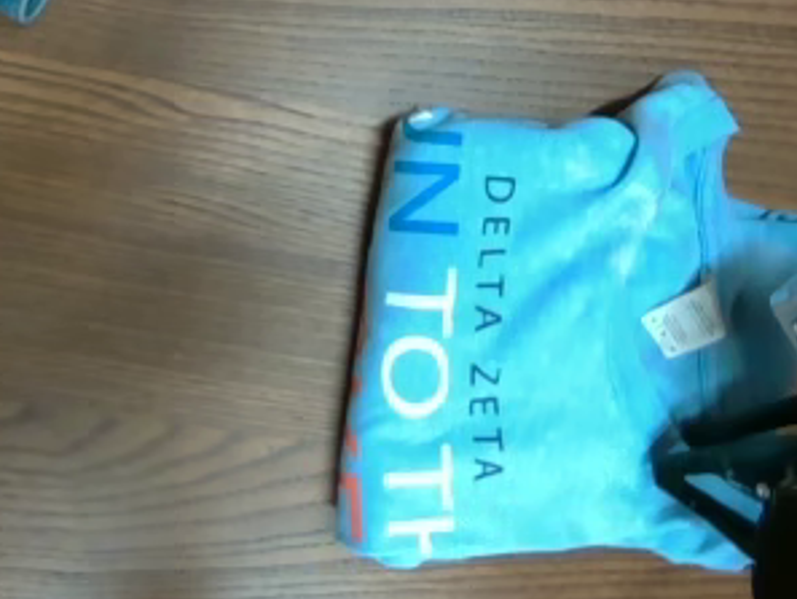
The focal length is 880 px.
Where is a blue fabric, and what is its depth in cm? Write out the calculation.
Location: (551, 226)
Endpoints: (557, 549), (613, 120)
Size in pixels = √((613 - 557)² + (549 - 120)²) = 433 px
Physical size ≈ 21.0 cm
Distance from the camera = focal length × physical size / size in pixels = 880 × 21.0 / 433 = 42.7 cm
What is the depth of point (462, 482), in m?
0.411
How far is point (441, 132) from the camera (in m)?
0.403
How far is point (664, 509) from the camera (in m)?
0.434
